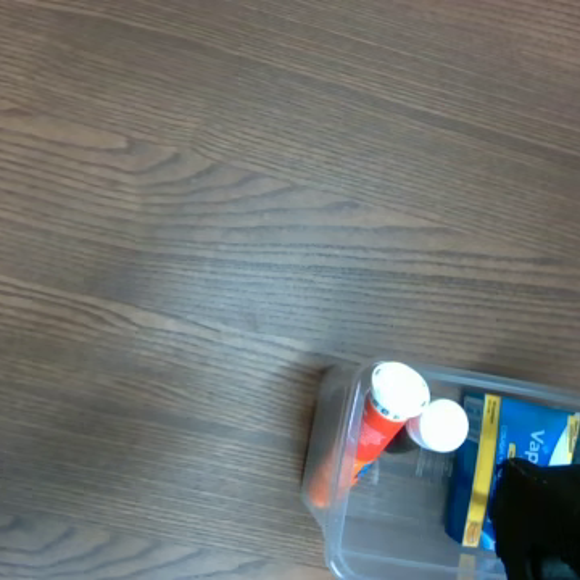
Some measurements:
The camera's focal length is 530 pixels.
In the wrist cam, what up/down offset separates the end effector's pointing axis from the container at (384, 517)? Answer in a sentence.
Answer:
In the wrist camera image, the vertical offset of the container at (384, 517) from the gripper's pointing line is 26.4cm down.
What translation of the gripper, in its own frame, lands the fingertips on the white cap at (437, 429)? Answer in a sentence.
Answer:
Using the gripper's own axes, the move from the fingertips to the white cap at (437, 429) is 11.1cm right, 12.7cm down and 16.0cm forward.
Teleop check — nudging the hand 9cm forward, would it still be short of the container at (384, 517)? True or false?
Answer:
true
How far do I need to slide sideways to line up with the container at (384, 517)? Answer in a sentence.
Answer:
In the left-right direction, the container at (384, 517) is displaced from the claw by 11.2cm right.
